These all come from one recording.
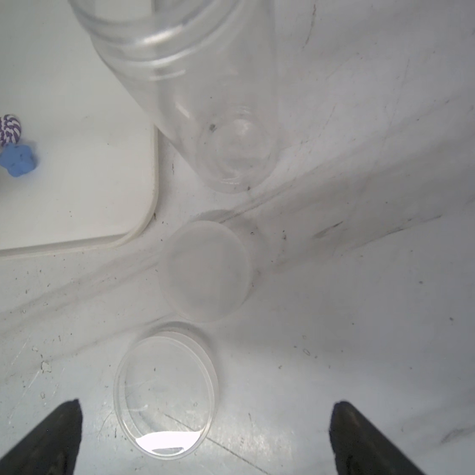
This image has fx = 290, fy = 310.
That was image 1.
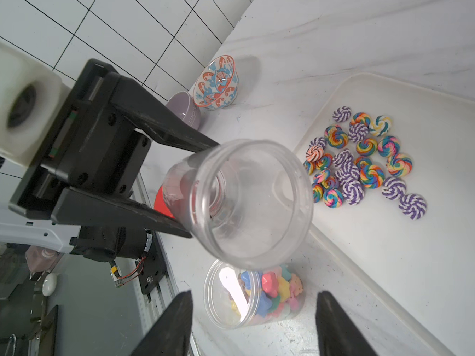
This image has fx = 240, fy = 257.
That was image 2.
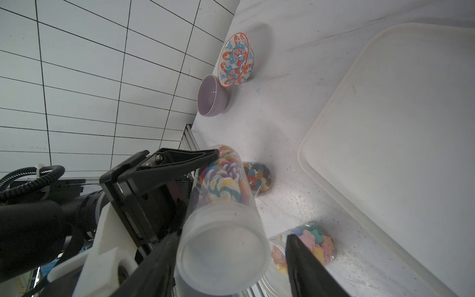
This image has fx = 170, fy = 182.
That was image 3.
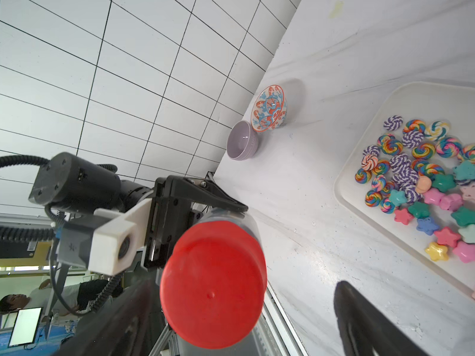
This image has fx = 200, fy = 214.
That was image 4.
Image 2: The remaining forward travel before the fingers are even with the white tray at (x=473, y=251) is 11.0 cm.
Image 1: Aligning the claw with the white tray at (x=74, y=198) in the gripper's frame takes 9.7 cm to the left and 2.9 cm up.
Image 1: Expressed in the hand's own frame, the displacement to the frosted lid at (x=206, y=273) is 0.1 cm to the left, 0.1 cm up and 8.8 cm forward.
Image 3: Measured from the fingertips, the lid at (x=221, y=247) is 0.7 cm away.
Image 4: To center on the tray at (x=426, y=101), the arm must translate right.
